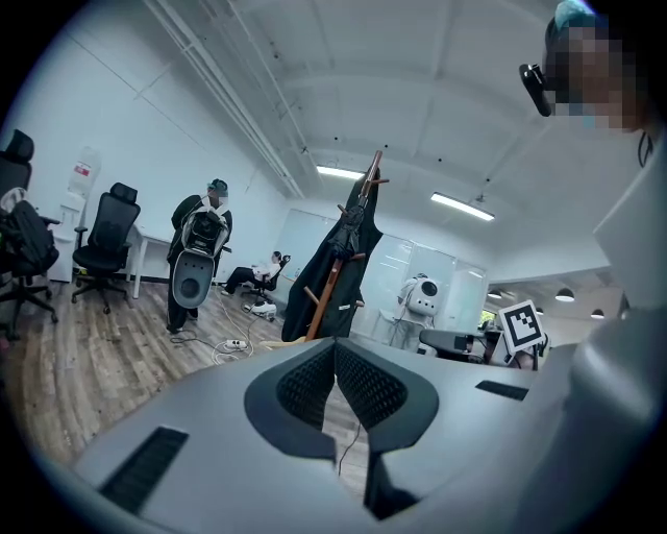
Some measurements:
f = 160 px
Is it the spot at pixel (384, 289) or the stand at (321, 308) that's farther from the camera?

The spot at pixel (384, 289)

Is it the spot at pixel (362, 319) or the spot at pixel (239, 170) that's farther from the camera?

The spot at pixel (362, 319)

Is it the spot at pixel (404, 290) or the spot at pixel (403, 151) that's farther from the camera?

The spot at pixel (403, 151)

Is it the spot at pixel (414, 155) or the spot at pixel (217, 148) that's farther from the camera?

The spot at pixel (414, 155)

